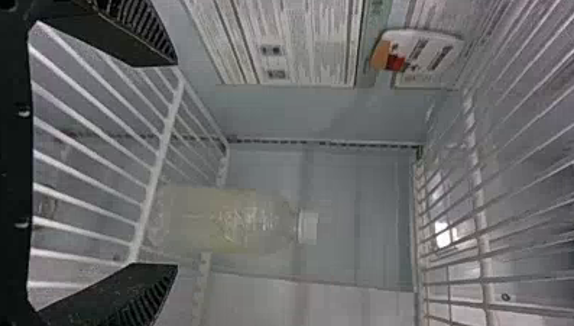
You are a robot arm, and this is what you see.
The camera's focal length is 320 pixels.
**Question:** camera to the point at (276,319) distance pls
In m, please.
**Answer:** 0.39 m

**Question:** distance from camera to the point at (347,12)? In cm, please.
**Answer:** 24 cm

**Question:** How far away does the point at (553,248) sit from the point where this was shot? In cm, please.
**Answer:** 38 cm

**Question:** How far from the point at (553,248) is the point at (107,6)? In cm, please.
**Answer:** 51 cm

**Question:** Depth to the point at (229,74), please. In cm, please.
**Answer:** 33 cm

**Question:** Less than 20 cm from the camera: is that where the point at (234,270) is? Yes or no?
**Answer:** No

